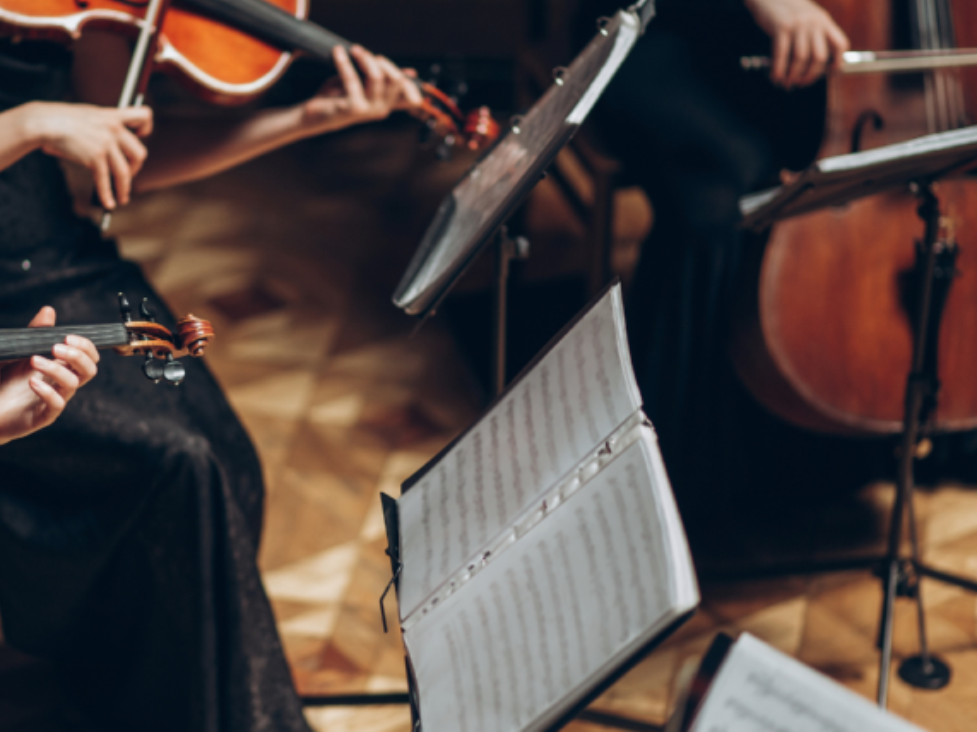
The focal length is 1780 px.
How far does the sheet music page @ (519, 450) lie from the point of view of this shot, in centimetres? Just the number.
168.1
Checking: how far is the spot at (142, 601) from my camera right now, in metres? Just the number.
2.139
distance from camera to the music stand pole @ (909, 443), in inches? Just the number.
88.6
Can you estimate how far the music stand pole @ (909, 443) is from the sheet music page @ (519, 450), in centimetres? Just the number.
78.2
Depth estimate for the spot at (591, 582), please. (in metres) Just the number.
1.529
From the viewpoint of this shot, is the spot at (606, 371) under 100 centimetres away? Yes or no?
No
